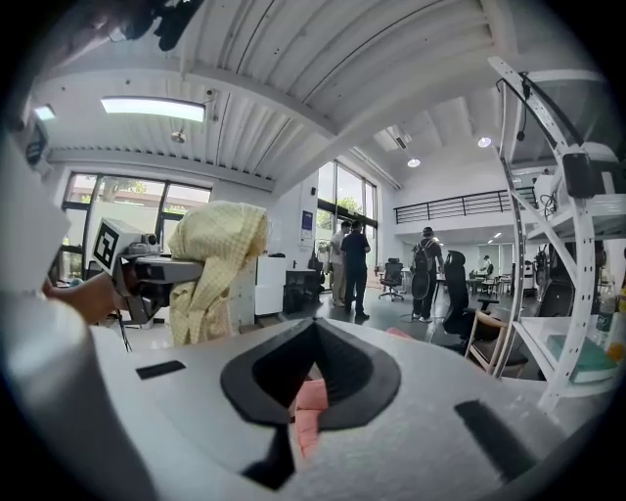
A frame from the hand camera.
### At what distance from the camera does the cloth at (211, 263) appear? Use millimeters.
~155 millimeters

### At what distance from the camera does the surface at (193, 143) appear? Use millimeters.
~1604 millimeters

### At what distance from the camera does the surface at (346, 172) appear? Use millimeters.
~5205 millimeters

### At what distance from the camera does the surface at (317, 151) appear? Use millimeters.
~1728 millimeters

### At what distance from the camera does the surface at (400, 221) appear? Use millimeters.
~6618 millimeters

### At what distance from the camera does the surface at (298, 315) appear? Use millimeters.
~2499 millimeters

